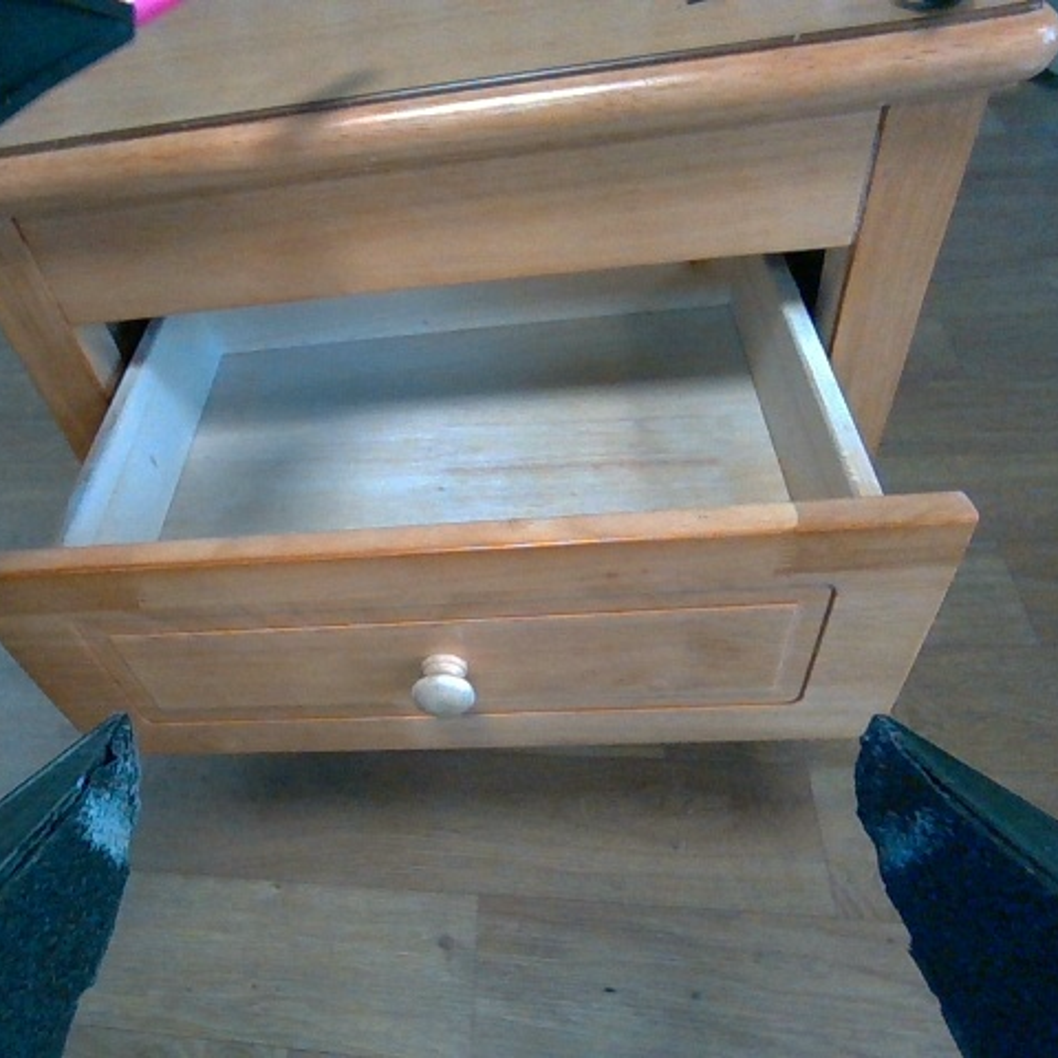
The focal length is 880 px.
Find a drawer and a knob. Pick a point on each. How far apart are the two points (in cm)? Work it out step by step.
Drawer: pixel (311, 556), depth ≈ 30.8 cm
Knob: pixel (444, 693), depth ≈ 33.7 cm
Offset across the image ≈ 7.1 cm
Depth offset = 33.7 - 30.8 = 2.9 cm
Distance = sqrt(offset across the image^2 + depth offset^2) = sqrt(7.1^2 + 2.9^2) = 7.7 cm
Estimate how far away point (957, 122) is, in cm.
33.5
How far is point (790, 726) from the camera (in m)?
0.373
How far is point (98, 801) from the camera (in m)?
0.086
